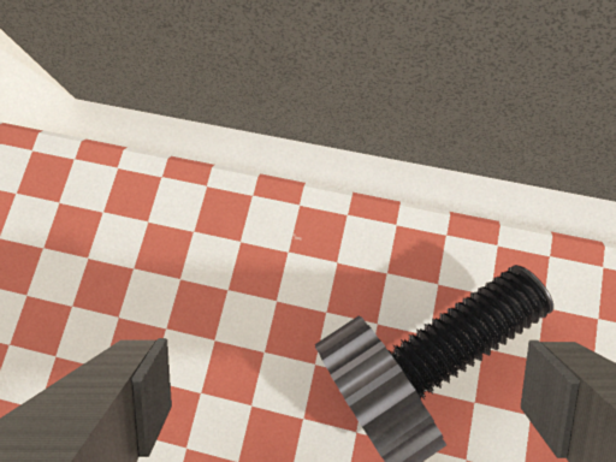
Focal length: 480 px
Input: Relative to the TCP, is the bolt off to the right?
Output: Yes.
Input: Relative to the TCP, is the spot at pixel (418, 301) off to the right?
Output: Yes.
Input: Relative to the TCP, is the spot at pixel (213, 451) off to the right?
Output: No.
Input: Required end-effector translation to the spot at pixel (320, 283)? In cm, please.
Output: left 0.4, then up 0.4, then forward 4.7
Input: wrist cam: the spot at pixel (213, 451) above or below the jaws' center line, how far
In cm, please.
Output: down 4.1
